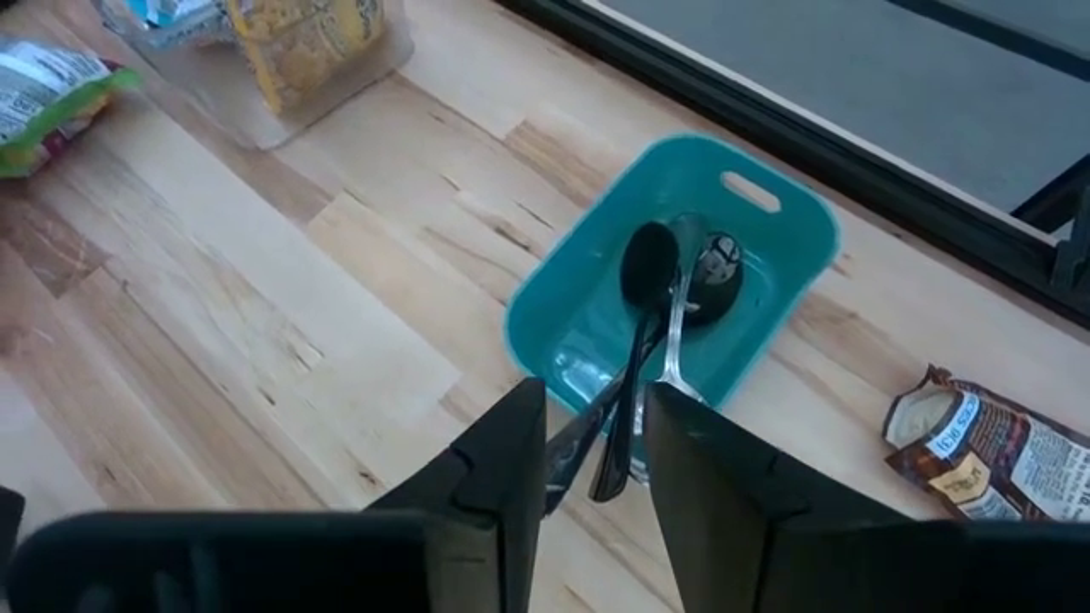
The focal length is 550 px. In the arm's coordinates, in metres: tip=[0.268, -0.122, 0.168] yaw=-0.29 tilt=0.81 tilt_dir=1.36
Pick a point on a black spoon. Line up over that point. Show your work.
Black spoon: at (642, 292)
Spot straight below the gripper: (598, 482)
Error right in the picture ≈ 0.027 m
Error up in the picture ≈ 0.104 m
Picture right, in the arm's axes = (cos(yaw), sin(yaw)) = (cos(-0.29), sin(-0.29)) = (0.958, -0.286)
Picture up, in the arm's axes = (-sin(yaw), cos(yaw)) = (0.286, 0.958)
Move = error right × picture right + error up × picture up = 0.027 × (0.958, -0.286) + 0.104 × (0.286, 0.958) = (0.056, 0.092) m
Goal = tip + move = (0.268, -0.122) + (0.056, 0.092) = (0.324, -0.030) m
Distance to move = √(0.056² + 0.092²) = 0.108 m
Lined up to begin with (within 0.02 m)? 0.108 ≥ 0.02, so no
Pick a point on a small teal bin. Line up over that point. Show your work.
Small teal bin: at (782, 230)
Spot straight below the gripper: (598, 482)
Error right in the picture ≈ 0.101 m
Error up in the picture ≈ 0.131 m
Picture right, in the arm's axes = (cos(yaw), sin(yaw)) = (cos(-0.29), sin(-0.29)) = (0.958, -0.286)
Picture up, in the arm's axes = (-sin(yaw), cos(yaw)) = (0.286, 0.958)
Move = error right × picture right + error up × picture up = 0.101 × (0.958, -0.286) + 0.131 × (0.286, 0.958) = (0.134, 0.097) m
Goal = tip + move = (0.268, -0.122) + (0.134, 0.097) = (0.402, -0.025) m
Distance to move = √(0.134² + 0.097²) = 0.165 m
Lined up to begin with (within 0.02 m)? 0.165 ≥ 0.02, so no
